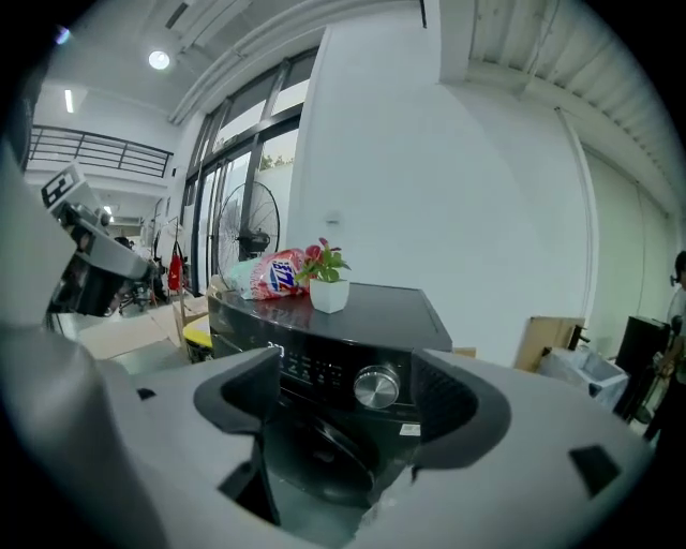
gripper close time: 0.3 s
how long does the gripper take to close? the gripper takes 0.3 s to close.
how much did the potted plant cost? i can't tell the plant's price from a photo.
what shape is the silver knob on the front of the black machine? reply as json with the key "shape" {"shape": "round"}
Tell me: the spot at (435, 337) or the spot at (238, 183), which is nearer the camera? The spot at (435, 337).
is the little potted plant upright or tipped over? upright
